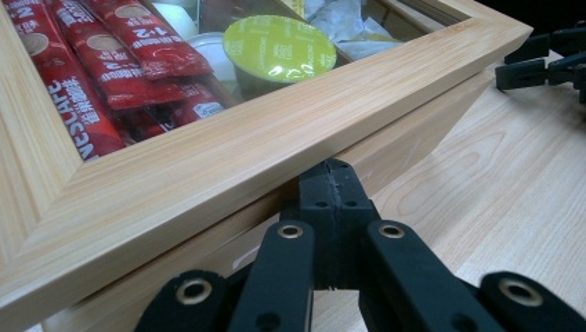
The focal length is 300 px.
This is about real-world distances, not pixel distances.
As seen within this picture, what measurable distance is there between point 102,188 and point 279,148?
0.04 metres

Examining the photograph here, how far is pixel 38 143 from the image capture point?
0.220 ft

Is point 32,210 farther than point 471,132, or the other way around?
point 471,132

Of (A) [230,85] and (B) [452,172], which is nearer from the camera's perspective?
(A) [230,85]

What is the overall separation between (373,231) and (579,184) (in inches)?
10.98

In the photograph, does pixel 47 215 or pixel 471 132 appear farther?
pixel 471 132

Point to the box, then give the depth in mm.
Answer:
(228, 159), 72 mm

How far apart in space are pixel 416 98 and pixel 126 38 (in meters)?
0.12

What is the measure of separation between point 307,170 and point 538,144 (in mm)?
281

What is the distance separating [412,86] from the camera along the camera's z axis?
10.0 centimetres

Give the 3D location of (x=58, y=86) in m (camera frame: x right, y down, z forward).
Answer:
(-0.086, -0.029, 0.109)

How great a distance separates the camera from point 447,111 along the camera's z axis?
6.36 inches

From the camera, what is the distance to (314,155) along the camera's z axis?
0.09 meters

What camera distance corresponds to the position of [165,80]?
0.392 feet

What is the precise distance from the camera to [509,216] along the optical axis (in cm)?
21.2

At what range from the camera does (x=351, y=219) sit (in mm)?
77

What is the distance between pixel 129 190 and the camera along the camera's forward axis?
64 millimetres

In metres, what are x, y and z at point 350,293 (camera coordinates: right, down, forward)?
(0.031, 0.068, 0.160)
